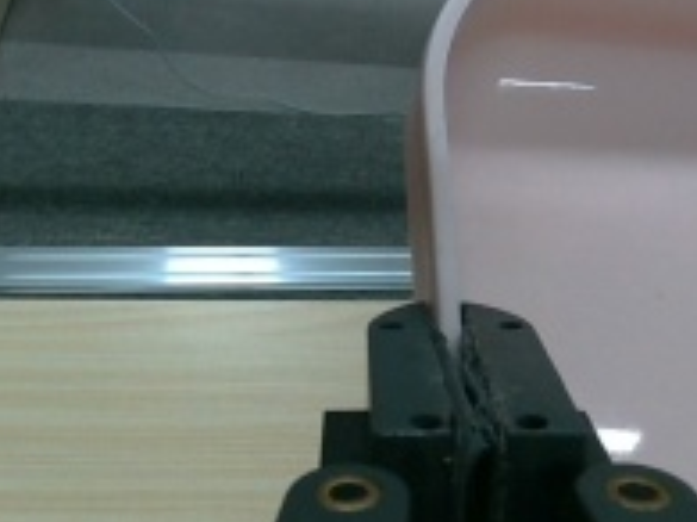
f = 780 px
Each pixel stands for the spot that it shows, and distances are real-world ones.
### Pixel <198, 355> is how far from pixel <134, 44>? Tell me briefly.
Around 146.1 cm, point to point.

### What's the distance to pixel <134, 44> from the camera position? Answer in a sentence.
It's 165.1 cm away.

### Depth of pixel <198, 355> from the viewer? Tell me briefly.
32.4 cm from the camera.

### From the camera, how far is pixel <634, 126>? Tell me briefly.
Looks like 18.4 cm.

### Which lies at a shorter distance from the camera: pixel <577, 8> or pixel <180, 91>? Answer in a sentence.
Pixel <577, 8> is nearer the lens.

